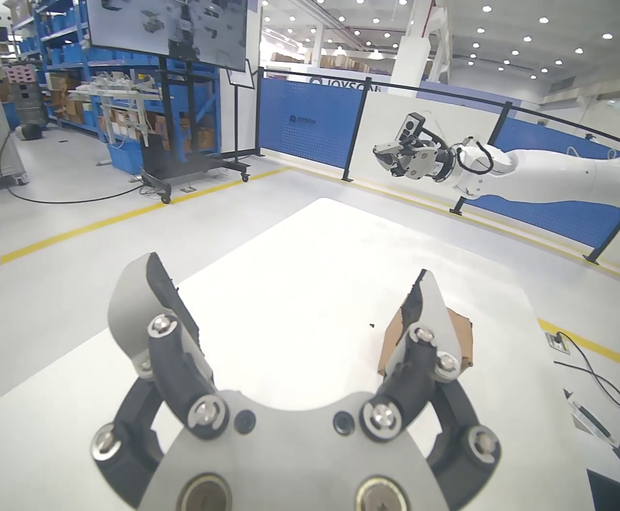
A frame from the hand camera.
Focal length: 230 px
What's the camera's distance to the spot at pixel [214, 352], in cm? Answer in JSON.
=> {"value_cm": 27.2}
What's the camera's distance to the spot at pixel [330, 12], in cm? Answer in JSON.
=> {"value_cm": 459.7}
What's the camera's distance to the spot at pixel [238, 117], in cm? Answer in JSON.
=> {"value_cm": 308.0}
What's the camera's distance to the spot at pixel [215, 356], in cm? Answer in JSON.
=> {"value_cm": 26.8}
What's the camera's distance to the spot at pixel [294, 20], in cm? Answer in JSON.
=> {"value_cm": 460.1}
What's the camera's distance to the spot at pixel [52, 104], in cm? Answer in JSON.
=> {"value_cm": 368.7}
